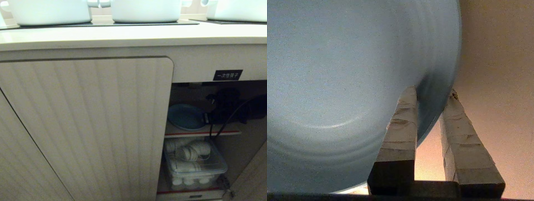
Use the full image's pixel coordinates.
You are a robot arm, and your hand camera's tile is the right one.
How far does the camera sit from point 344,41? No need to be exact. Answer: 15 centimetres
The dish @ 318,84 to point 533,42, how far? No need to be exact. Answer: 17 centimetres
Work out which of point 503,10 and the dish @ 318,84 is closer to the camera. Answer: point 503,10
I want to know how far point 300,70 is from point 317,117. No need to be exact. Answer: 4 centimetres
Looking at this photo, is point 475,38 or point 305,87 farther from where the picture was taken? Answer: point 305,87
